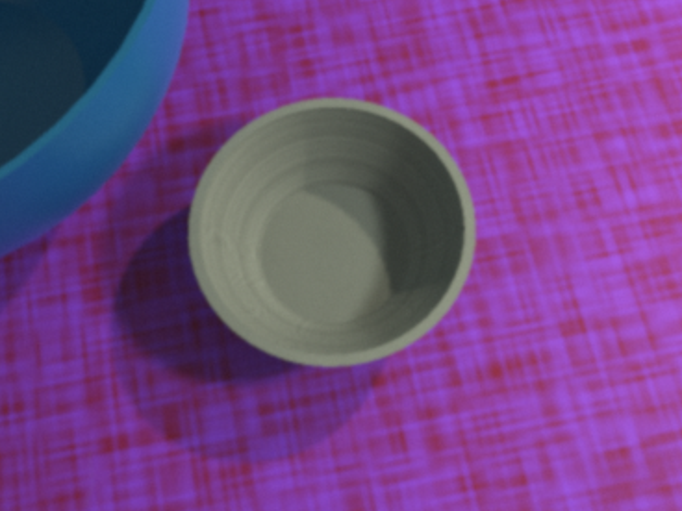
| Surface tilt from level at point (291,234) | 0 degrees |
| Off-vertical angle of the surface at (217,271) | 29 degrees |
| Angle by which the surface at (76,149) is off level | 88 degrees |
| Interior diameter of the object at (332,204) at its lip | 90 mm |
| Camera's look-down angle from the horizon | 71 degrees |
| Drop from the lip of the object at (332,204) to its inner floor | 29 mm |
